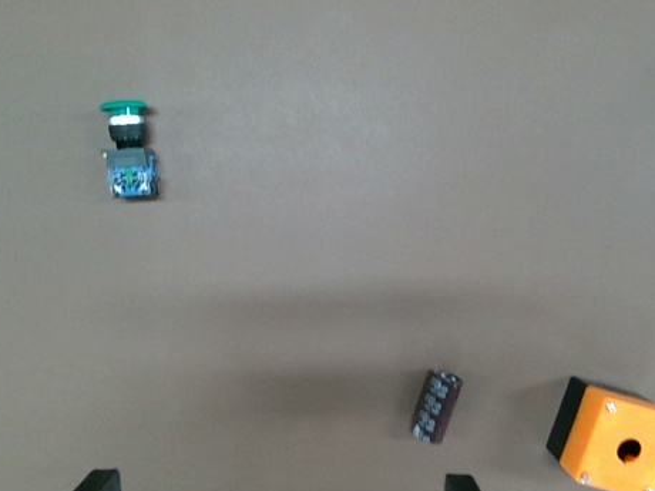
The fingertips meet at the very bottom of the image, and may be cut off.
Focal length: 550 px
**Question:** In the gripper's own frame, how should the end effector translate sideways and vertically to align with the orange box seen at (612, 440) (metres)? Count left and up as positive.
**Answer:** (-0.255, -0.102)

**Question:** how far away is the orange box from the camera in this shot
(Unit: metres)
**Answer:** 0.457

